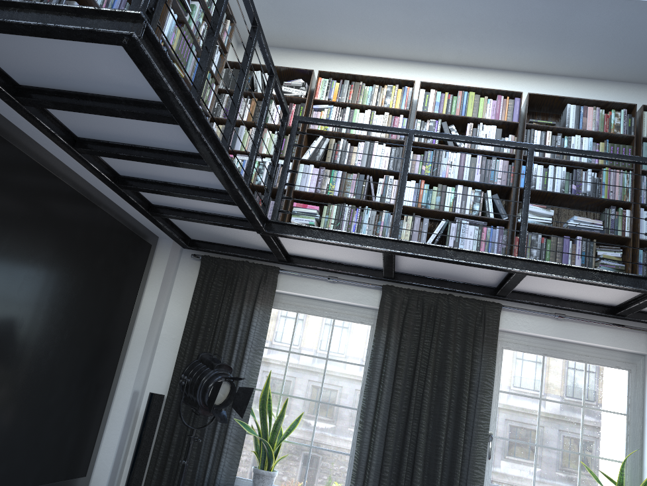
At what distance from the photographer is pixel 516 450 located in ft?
14.8

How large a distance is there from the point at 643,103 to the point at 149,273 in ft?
14.6

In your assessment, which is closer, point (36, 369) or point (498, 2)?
point (36, 369)

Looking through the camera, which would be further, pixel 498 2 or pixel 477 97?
pixel 477 97

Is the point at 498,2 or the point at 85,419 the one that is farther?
the point at 498,2

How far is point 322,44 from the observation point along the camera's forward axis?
5403mm

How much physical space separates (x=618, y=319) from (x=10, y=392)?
4227 millimetres

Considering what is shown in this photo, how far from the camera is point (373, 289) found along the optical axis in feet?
15.9

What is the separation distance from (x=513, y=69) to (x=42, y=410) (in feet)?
15.1

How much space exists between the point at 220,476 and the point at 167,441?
1.59 ft

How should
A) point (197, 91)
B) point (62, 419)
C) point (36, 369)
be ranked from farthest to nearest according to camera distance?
1. point (62, 419)
2. point (36, 369)
3. point (197, 91)

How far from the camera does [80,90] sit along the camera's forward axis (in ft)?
8.59

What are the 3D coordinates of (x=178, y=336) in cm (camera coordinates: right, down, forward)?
(-121, 77, 490)

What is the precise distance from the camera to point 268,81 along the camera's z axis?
3.74m

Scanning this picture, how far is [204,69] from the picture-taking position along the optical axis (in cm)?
263

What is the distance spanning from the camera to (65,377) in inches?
151

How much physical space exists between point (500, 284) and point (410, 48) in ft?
7.41

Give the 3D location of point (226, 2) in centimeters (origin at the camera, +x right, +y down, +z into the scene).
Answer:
(-46, -114, 274)

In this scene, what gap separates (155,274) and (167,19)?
2089 millimetres

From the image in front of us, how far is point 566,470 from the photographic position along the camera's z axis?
14.6ft

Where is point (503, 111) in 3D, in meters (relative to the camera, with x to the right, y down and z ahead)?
(1.50, -1.10, 4.87)

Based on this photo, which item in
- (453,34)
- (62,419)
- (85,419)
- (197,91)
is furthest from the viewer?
(453,34)

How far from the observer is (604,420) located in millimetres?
4515
